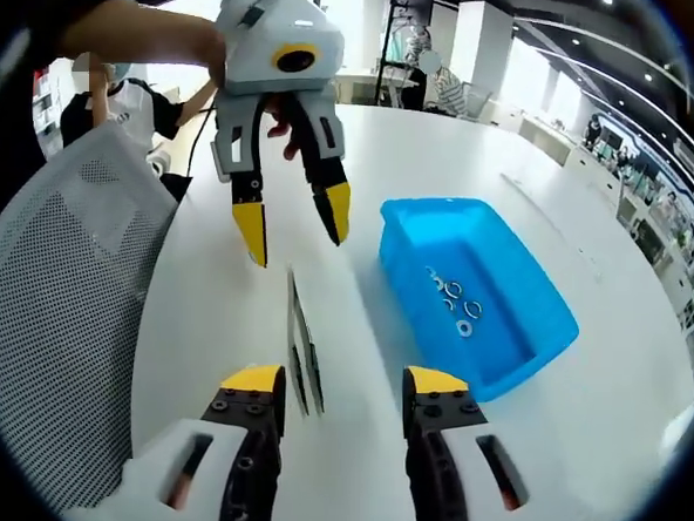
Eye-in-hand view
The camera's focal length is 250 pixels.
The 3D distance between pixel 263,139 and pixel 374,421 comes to 18.8 inches.
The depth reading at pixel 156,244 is 8.9 inches.
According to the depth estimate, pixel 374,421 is 5.2 inches from the camera.
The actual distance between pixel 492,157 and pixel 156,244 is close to 26.5 inches.
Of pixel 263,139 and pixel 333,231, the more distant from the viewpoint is pixel 263,139.
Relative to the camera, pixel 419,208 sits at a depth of 8.2 inches.
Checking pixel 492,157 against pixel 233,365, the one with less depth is pixel 233,365.
